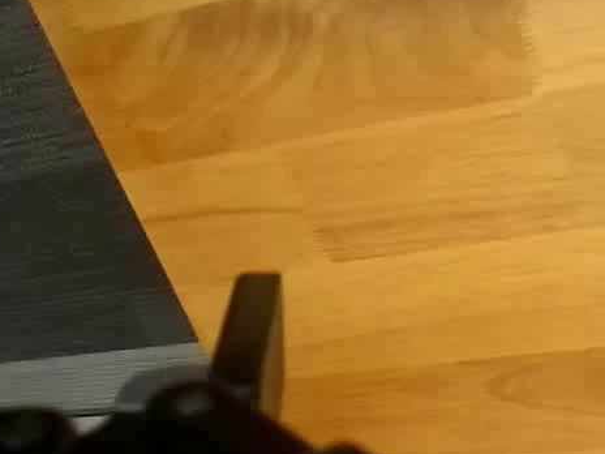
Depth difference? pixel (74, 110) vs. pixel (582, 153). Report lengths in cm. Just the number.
97.9
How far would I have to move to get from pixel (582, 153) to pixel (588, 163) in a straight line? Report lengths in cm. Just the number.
0.7
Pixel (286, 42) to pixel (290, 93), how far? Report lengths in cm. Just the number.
2.6
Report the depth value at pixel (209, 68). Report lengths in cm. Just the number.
45.9
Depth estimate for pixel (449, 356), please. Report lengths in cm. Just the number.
52.8
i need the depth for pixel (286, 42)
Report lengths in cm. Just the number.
44.1
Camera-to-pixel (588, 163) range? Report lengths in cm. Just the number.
43.9
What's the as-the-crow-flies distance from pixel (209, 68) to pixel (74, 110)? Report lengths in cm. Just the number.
100.3
